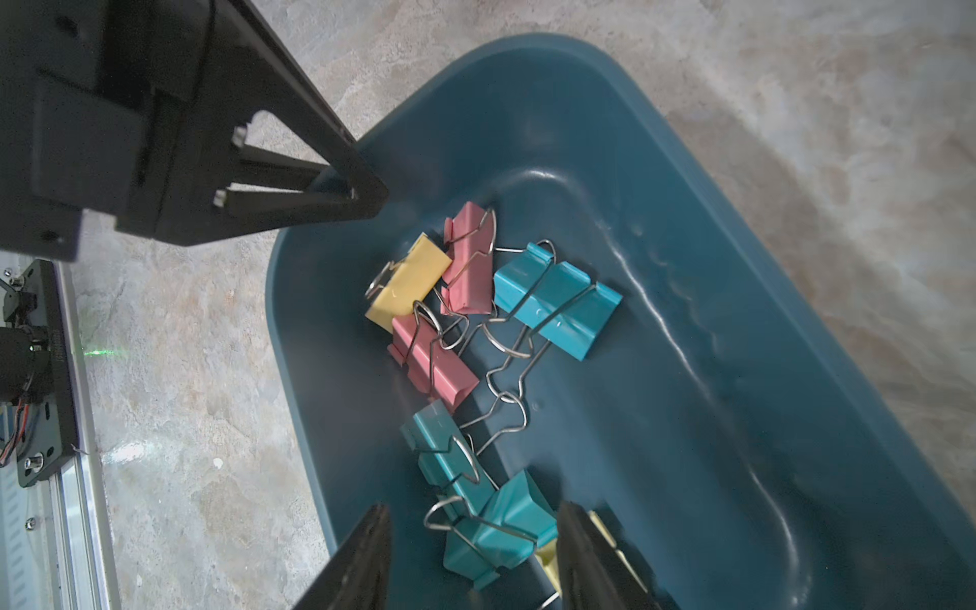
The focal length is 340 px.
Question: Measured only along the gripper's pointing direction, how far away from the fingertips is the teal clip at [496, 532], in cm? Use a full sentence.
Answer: Along the gripper's pointing direction, the teal clip at [496, 532] lies ahead of the fingertips by 3.6 cm.

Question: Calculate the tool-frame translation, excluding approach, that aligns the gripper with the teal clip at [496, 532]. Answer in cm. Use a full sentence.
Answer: To center the teal clip at [496, 532] on the tool axis, the gripper moves 1.0 cm to the right and 5.9 cm down.

